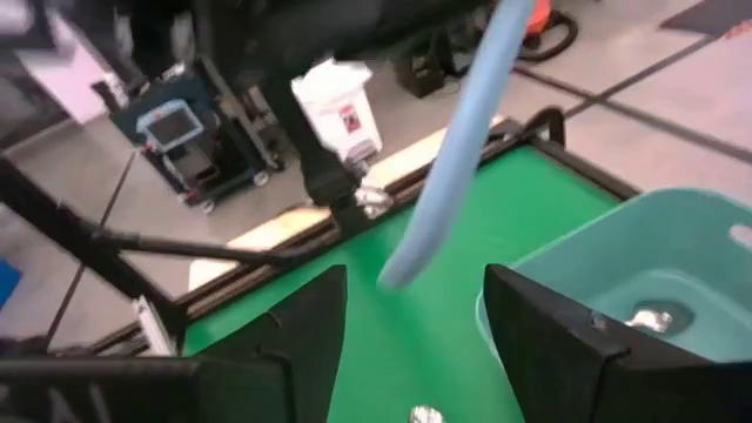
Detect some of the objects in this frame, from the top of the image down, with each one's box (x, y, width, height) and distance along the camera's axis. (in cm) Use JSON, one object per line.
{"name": "white plastic bucket", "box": [291, 60, 91, 101], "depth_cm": 214.6}
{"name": "teal plastic bin", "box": [511, 189, 241, 173], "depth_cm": 42.2}

